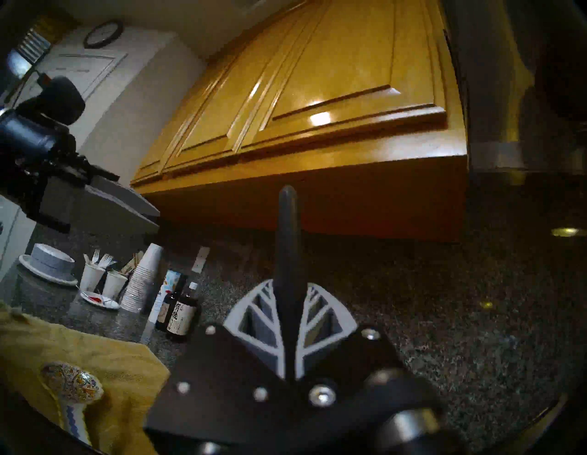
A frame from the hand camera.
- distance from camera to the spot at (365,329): 7.7 centimetres.
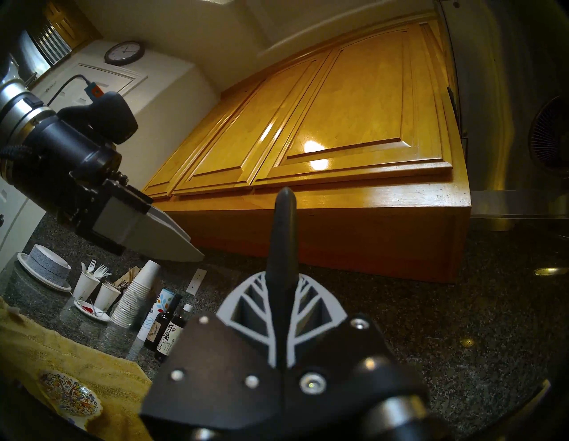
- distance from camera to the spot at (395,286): 50.1 centimetres.
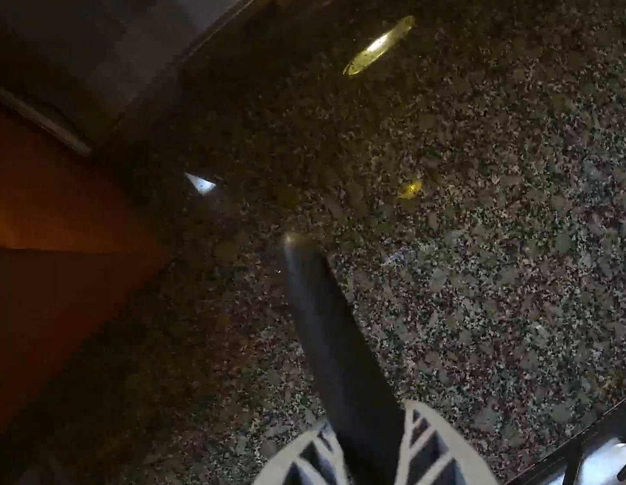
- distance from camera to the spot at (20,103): 45.8 centimetres.
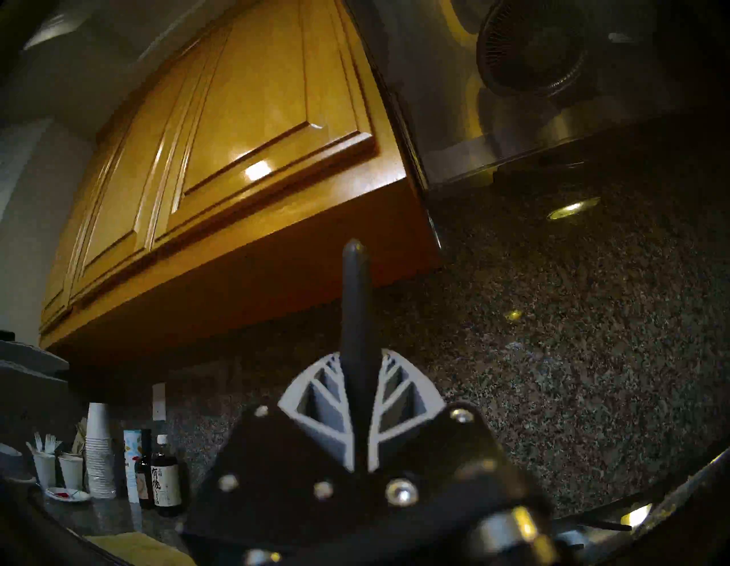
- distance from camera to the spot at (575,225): 45.1 centimetres.
